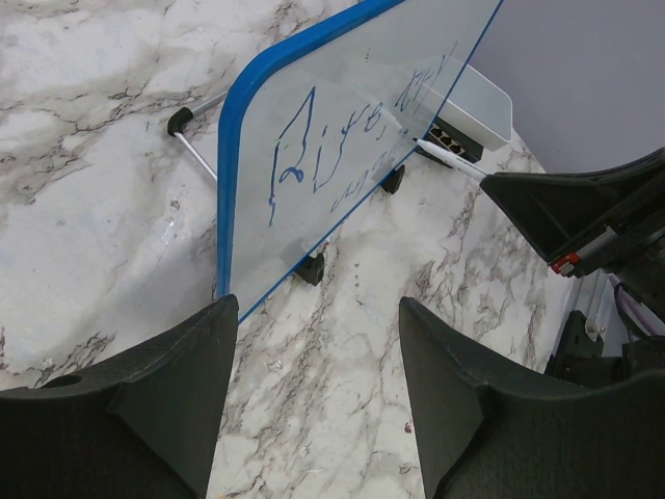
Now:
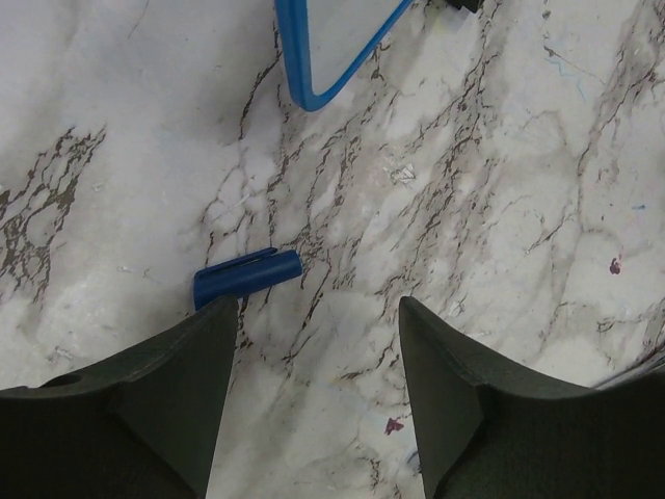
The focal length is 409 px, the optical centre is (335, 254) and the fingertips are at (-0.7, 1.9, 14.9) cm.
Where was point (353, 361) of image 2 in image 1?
[235, 484]
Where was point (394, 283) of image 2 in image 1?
[265, 431]
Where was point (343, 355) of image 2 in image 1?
[229, 479]
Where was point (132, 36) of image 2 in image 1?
[140, 290]
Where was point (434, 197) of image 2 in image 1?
[293, 379]
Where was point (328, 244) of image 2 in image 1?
[228, 405]
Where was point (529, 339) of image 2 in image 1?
[353, 476]
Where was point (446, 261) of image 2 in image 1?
[298, 419]
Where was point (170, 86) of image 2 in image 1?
[154, 314]
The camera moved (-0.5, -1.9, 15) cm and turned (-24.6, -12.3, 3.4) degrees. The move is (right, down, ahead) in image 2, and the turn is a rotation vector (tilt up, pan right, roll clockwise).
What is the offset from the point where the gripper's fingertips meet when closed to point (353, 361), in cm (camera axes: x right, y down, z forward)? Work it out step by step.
Same point in image 1: (235, 484)
Lens distortion: small
Without the rotation = (235, 484) rotated by (24.6, 12.3, -3.4) degrees = (339, 287)
Shift in y = 287 - 361 = -74 px
Pixels from centre = 287 - 254 = 33 px
Depth = (focal length * move down - pixels from centre * move ahead) / shift = (409 * (-1.9) - 33 * 15) / (-74) = (-777.1 - 495) / (-74) = -1272.1 / (-74) = 17.2 cm
Right of the camera = (x - centre x) * depth / focal length = (353 - 335) * 17.2 / 409 = 0.8 cm
Down from the camera = (y - centre y) * depth / focal length = (361 - 254) * 17.2 / 409 = 4.5 cm
Offset = (right, down, depth) - fingertips = (0.8, 4.5, 17.2) - (-0.7, 1.9, 14.9) = (1.5, 2.6, 2.3) cm
Between the fingers? no
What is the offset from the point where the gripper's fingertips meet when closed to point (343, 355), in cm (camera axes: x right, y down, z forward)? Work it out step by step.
Same point in image 1: (229, 479)
Lens distortion: small
Without the rotation = (229, 479) rotated by (24.6, 12.3, -3.4) degrees = (334, 283)
Shift in y = 283 - 355 = -72 px
Pixels from centre = 283 - 254 = 29 px
Depth = (focal length * move down - pixels from centre * move ahead) / shift = (409 * (-1.9) - 29 * 15) / (-72) = (-777.1 - 435) / (-72) = -1212.1 / (-72) = 16.8 cm
Right of the camera = (x - centre x) * depth / focal length = (343 - 335) * 16.8 / 409 = 0.3 cm
Down from the camera = (y - centre y) * depth / focal length = (355 - 254) * 16.8 / 409 = 4.1 cm
Offset = (right, down, depth) - fingertips = (0.3, 4.1, 16.8) - (-0.7, 1.9, 14.9) = (1.0, 2.2, 1.9) cm
Between the fingers? no
